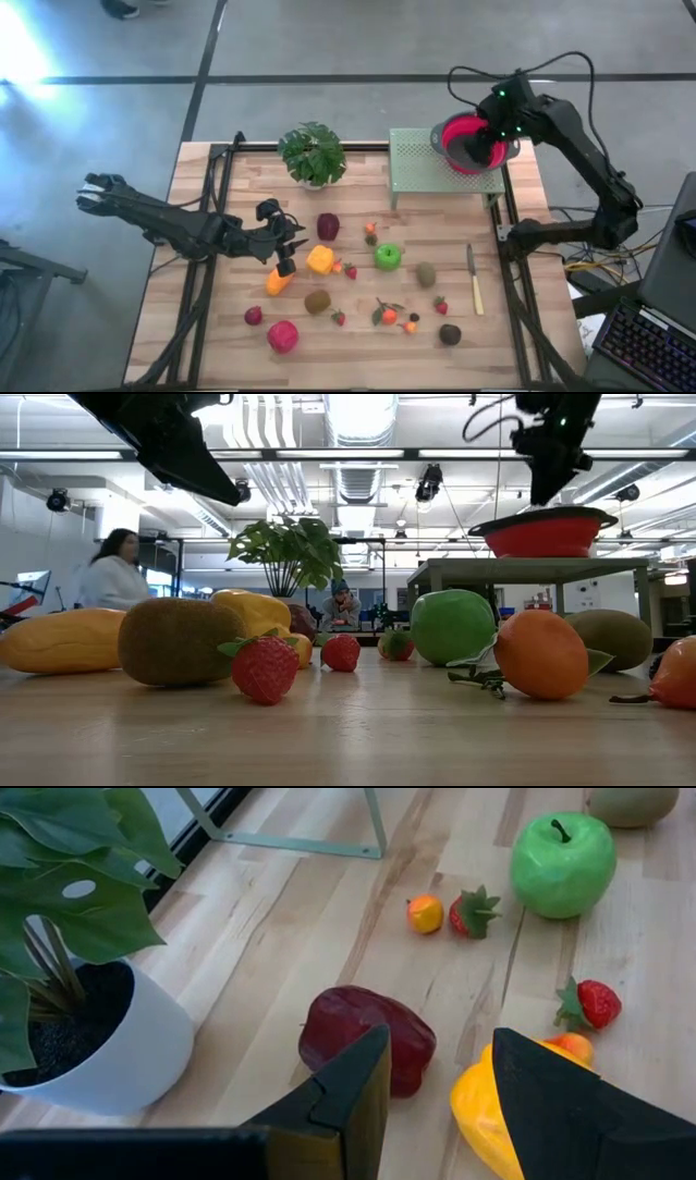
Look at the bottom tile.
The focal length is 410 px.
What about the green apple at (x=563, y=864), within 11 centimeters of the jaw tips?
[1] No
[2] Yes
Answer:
1
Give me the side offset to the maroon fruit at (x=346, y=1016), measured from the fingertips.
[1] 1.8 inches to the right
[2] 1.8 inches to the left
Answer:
2
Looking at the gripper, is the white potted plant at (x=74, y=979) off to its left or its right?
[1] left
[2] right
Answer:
1
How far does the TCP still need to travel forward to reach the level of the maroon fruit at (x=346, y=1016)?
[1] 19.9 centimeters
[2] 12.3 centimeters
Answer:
2
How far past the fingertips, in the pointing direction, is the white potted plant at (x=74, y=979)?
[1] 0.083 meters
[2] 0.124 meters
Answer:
2
